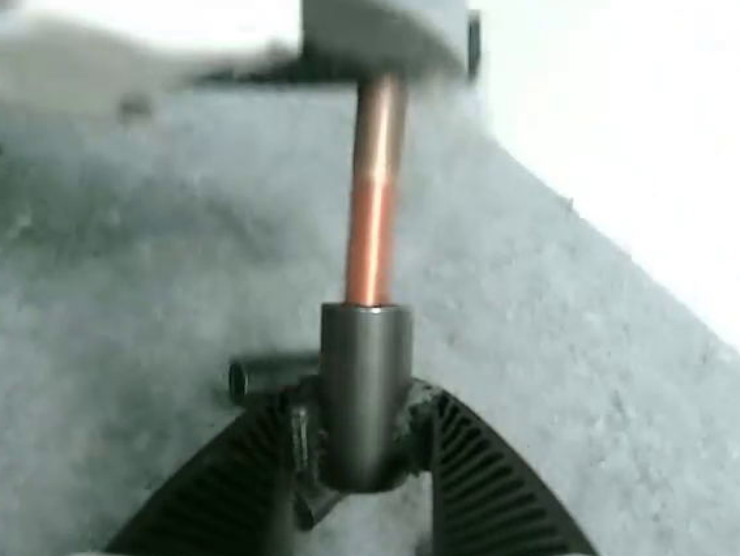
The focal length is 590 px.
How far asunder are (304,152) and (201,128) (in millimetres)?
59

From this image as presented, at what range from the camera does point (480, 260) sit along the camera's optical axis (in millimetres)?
342

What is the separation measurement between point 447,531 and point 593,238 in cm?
38.2

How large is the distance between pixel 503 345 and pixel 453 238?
8.2cm

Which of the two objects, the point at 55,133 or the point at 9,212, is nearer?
the point at 9,212

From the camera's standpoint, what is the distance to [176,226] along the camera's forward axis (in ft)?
0.859

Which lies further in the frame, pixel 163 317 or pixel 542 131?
pixel 542 131

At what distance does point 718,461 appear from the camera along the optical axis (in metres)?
0.293

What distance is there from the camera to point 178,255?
0.249 metres

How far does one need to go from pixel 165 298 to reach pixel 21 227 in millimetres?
59

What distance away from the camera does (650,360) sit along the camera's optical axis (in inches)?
13.25

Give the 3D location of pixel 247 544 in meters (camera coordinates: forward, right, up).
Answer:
(0.083, -0.017, -0.037)

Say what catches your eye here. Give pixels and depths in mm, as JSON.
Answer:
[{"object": "dark sleeve", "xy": [366, 385], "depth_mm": 115}, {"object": "spare sleeve", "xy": [257, 376], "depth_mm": 211}]

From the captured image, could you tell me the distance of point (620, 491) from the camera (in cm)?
25.1

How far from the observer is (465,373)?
0.265 m

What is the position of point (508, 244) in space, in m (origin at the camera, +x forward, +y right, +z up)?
(0.368, 0.087, 0.021)

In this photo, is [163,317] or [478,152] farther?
[478,152]

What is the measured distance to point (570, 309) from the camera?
13.49 inches
